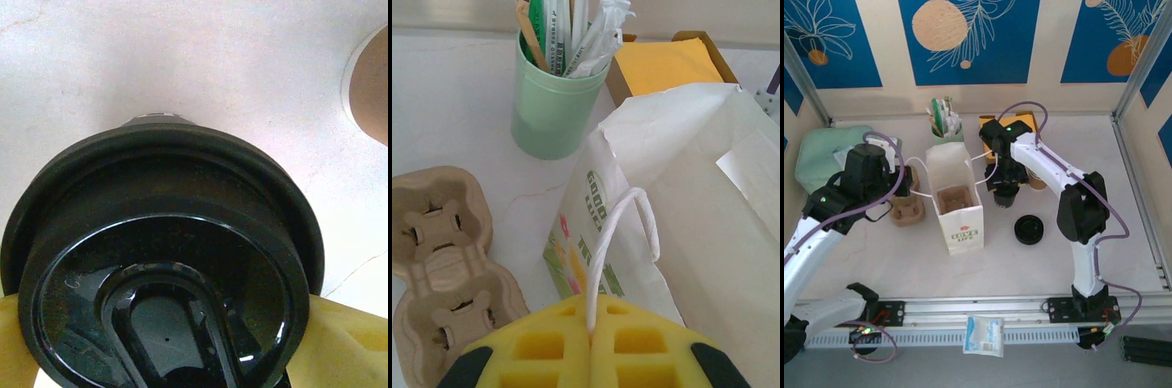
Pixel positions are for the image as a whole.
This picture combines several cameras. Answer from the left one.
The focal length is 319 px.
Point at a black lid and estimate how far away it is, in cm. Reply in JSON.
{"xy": [161, 259], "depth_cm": 7.2}
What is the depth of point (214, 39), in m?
0.16
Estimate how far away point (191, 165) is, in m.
0.08
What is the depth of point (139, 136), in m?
0.08
